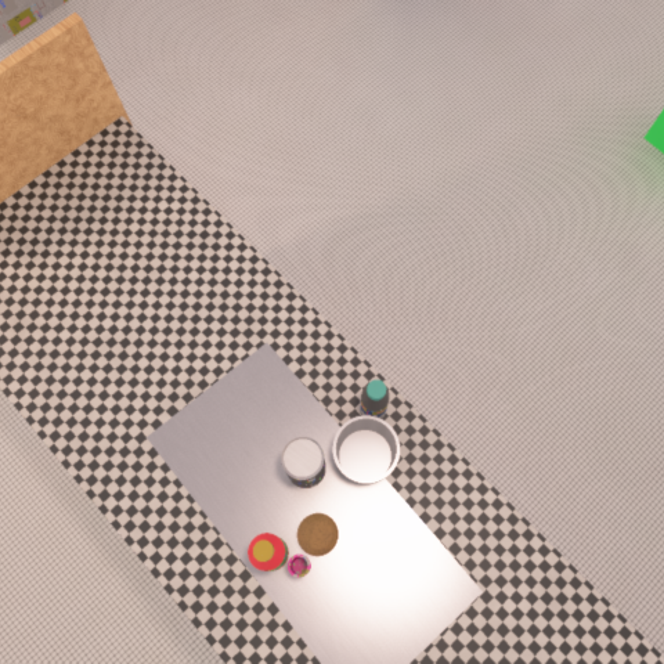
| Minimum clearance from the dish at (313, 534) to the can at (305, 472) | 4cm |
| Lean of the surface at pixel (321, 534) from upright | 90° |
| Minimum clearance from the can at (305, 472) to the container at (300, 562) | 11cm |
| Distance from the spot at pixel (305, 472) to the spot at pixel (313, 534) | 15cm |
